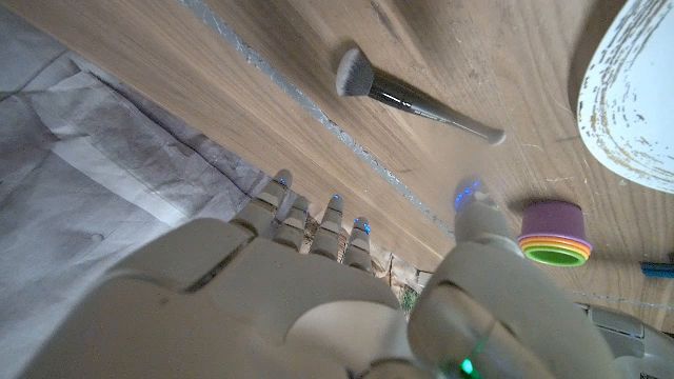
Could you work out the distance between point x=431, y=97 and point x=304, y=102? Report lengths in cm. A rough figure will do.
13
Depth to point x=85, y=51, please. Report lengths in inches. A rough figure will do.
12
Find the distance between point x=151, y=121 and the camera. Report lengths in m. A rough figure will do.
0.38
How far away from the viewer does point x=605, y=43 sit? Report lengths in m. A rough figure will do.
0.12
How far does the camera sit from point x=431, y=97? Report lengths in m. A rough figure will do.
0.20
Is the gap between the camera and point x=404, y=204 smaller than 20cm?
no
